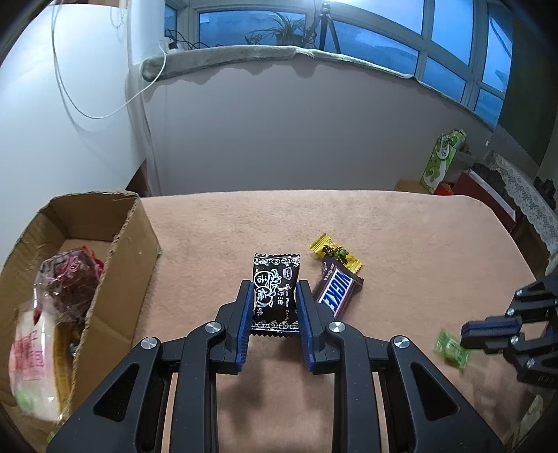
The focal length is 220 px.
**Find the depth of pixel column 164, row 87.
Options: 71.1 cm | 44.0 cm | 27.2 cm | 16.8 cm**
44.0 cm

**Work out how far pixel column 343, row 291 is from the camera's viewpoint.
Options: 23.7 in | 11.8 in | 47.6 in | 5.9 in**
5.9 in

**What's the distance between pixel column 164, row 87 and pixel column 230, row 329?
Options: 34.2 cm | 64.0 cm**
64.0 cm

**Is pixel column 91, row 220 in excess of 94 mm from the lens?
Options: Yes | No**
Yes

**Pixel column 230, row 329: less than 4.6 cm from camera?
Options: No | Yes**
No

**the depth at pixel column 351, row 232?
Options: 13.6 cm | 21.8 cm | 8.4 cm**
21.8 cm

